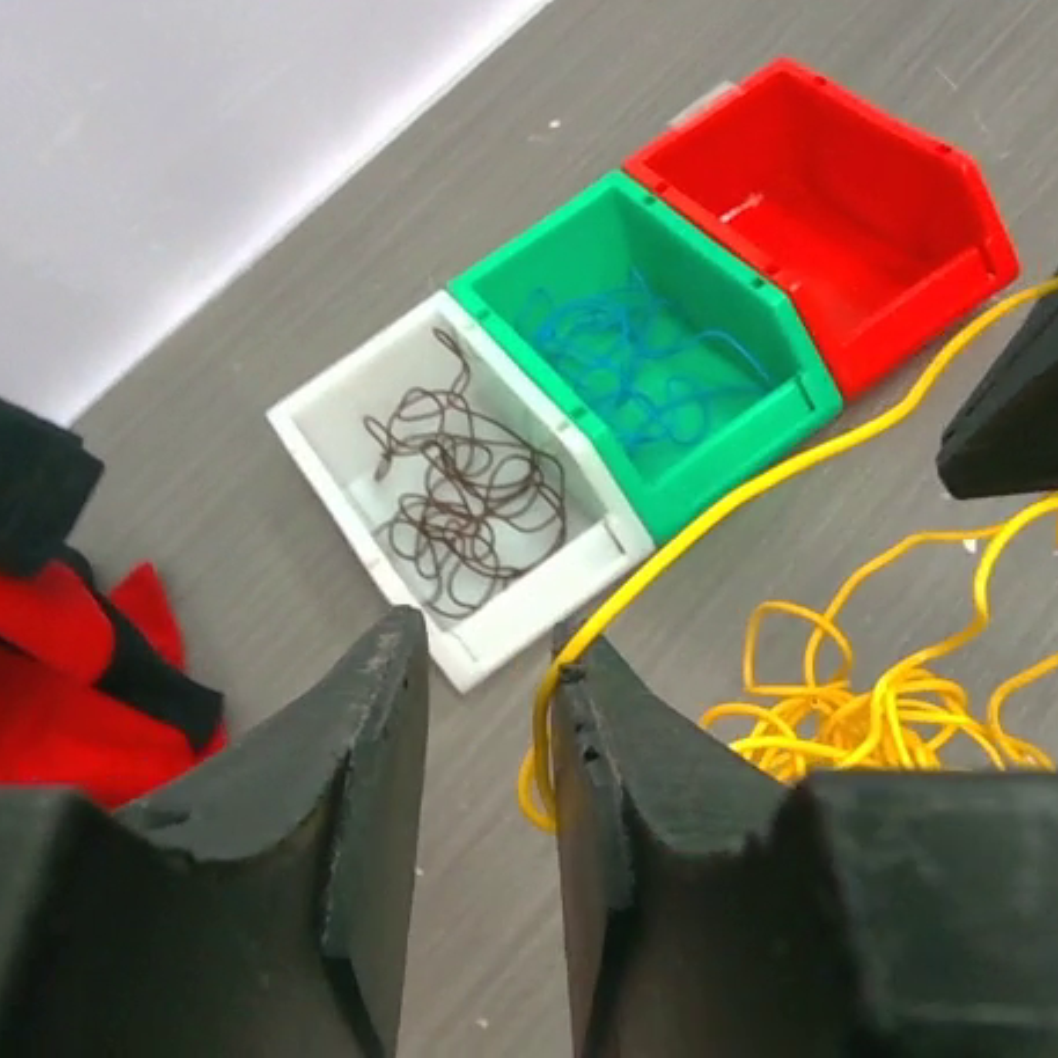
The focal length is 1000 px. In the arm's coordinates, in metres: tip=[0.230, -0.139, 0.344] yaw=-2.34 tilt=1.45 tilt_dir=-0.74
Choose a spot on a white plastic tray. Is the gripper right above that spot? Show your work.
White plastic tray: at (401, 362)
Going straight down, the gripper lands at: (705, 961)
Offset right in the image: about -0.125 m
Offset up in the image: about 0.300 m
Image right, in the arm's axes = (cos(yaw), sin(yaw)) = (cos(-2.34), sin(-2.34)) = (-0.696, -0.718)
Image up, in the arm's axes = (-sin(yaw), cos(yaw)) = (0.718, -0.696)
Move = offset right * image right + offset up * image up = -0.125 * (-0.696, -0.718) + 0.300 * (0.718, -0.696) = (0.302, -0.119) m
Goal = tip + move = (0.230, -0.139) + (0.302, -0.119) = (0.532, -0.258) m
Distance to move = sqrt(0.302^2 + (-0.119)^2) = 0.325 m
Lined up (within 0.02 m)? 0.325 >= 0.02, so no
